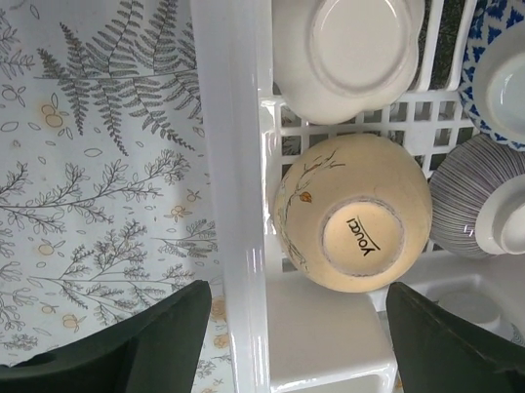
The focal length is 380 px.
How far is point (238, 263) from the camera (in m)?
0.142
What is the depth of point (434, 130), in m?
0.288
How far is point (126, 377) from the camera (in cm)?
7.9
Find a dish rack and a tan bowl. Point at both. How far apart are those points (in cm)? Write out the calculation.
Dish rack: pixel (314, 361), depth ≈ 25.8 cm
Tan bowl: pixel (353, 205), depth ≈ 21.1 cm
Difference across the image ≈ 10.4 cm
Depth difference = 25.8 - 21.1 = 4.7 cm
Total distance = sqrt(difference across the image^2 + depth difference^2) = sqrt(10.4^2 + 4.7^2) = 11.4 cm
